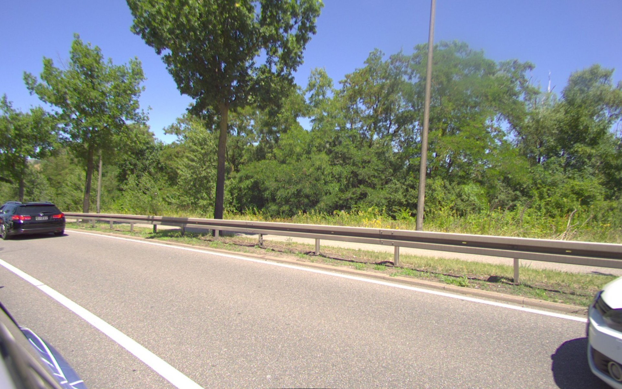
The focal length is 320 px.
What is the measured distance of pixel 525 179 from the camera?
1788cm

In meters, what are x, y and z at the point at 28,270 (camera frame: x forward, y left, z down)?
(6.73, 5.77, 1.55)

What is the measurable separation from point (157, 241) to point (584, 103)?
2270 centimetres

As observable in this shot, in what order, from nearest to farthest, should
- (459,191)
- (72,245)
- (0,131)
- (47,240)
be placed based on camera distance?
(72,245) < (47,240) < (459,191) < (0,131)

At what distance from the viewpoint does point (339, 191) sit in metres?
21.3

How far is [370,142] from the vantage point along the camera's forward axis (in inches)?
941

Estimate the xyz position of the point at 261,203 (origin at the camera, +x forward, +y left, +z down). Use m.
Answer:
(27.49, 3.80, 0.79)

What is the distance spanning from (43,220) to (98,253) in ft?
15.3

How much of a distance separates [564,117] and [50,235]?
25516mm

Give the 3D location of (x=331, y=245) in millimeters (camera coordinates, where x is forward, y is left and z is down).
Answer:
(9789, -767, 1527)

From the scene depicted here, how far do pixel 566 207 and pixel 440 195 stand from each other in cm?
466

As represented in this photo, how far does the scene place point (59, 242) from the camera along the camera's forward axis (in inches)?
439

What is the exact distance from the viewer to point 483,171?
20900 millimetres

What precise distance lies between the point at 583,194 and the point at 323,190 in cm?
1202

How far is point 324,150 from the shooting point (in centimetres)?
2311

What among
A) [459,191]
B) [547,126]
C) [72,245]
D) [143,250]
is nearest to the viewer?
[143,250]

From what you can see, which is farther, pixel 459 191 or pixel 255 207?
pixel 255 207

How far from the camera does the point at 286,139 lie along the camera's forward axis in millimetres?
23206

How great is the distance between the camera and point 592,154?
18.0m

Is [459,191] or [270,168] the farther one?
[270,168]

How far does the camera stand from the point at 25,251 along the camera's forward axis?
371 inches

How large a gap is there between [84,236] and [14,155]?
708 inches

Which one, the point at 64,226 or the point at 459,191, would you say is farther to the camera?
the point at 459,191
